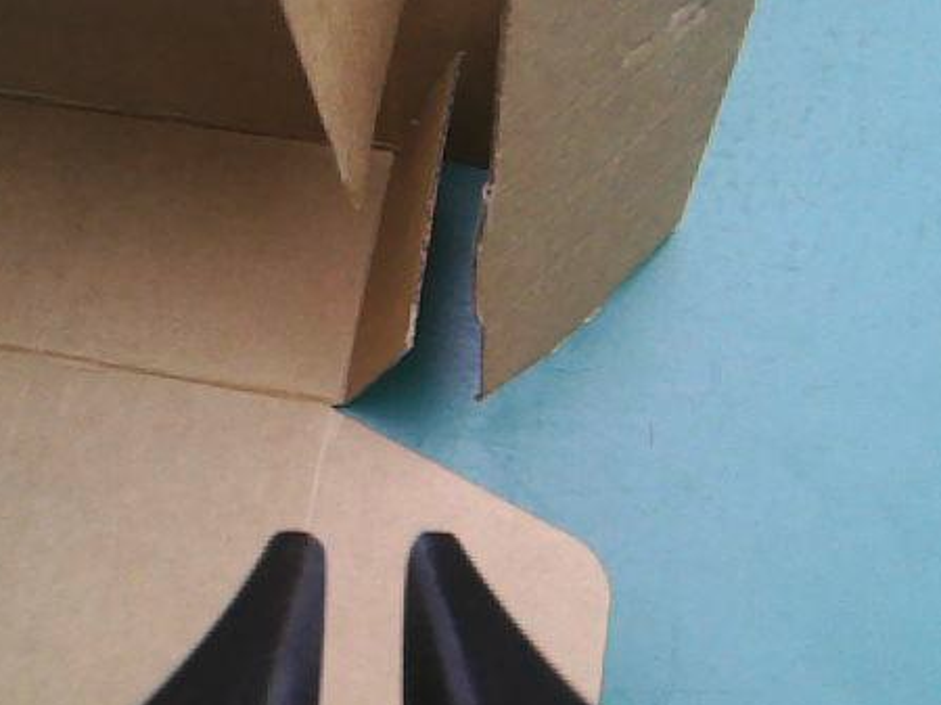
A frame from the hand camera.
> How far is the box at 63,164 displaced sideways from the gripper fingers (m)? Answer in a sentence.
The left-right offset of the box at 63,164 with respect to the end effector is 0.110 m left.
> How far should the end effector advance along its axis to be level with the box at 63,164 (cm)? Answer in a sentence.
To be level with the box at 63,164, the gripper must still advance 28.2 cm.
